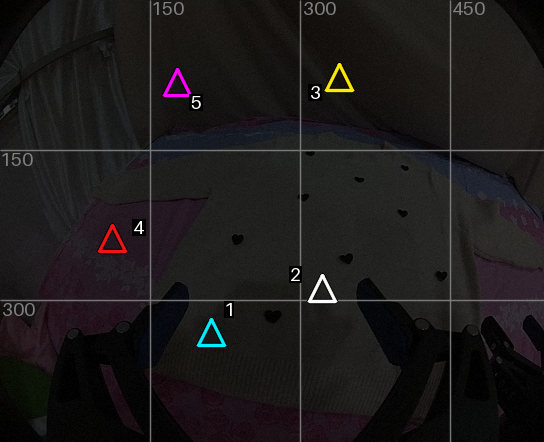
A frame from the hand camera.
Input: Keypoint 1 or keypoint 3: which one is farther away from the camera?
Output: keypoint 3
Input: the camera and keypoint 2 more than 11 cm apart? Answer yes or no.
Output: yes
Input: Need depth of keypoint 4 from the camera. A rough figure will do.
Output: about 33 cm
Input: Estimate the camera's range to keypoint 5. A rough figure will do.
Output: about 47 cm
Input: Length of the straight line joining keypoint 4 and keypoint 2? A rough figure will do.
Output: about 39 cm
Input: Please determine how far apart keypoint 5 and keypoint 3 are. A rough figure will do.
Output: about 45 cm
